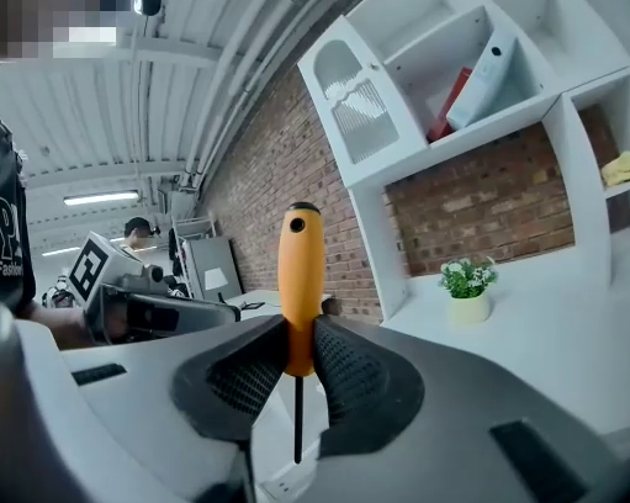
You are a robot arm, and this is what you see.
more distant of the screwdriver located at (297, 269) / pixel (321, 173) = pixel (321, 173)
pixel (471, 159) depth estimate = 55 centimetres
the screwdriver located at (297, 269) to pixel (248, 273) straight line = 227 centimetres
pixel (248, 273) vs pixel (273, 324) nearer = pixel (273, 324)
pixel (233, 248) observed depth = 239 centimetres
